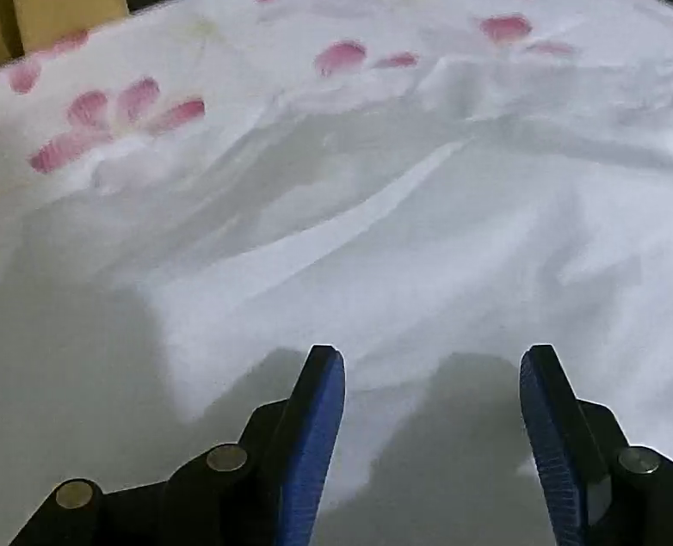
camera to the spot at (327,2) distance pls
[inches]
14.2
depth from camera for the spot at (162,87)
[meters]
0.297
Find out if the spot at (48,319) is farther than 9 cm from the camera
yes
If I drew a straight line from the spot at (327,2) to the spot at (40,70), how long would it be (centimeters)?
22.2
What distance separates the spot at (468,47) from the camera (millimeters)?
312
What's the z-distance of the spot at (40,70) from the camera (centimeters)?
32.2
